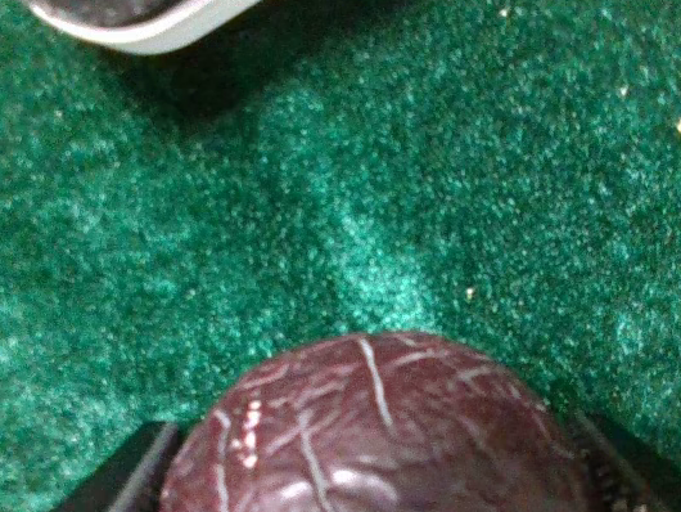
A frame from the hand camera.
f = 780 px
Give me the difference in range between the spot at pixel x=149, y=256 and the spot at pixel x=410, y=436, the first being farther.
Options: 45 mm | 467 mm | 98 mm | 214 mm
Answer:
45 mm
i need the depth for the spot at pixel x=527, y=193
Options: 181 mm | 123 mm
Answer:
123 mm
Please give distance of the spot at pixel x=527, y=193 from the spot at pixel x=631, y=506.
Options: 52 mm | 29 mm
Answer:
52 mm
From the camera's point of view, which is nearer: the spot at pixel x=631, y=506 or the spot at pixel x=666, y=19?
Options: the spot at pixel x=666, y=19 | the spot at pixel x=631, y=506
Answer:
the spot at pixel x=631, y=506
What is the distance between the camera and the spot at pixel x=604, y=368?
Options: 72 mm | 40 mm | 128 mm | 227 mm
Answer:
128 mm
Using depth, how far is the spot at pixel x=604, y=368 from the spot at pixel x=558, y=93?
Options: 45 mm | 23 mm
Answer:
45 mm
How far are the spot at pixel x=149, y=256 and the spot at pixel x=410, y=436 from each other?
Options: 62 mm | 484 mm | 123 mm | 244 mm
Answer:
62 mm
